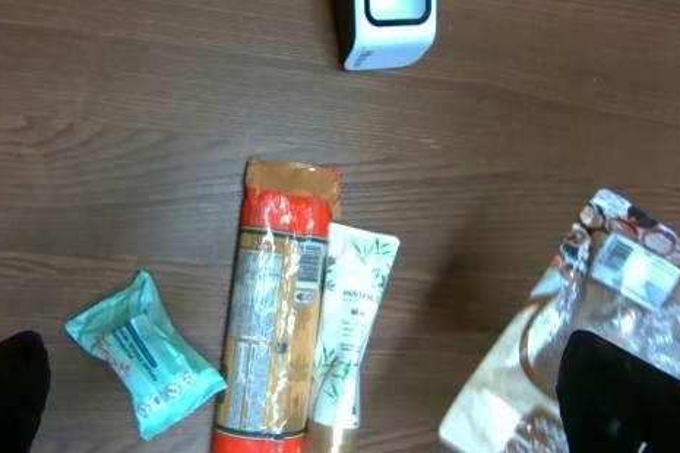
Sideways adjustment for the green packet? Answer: Left by 142 millimeters.
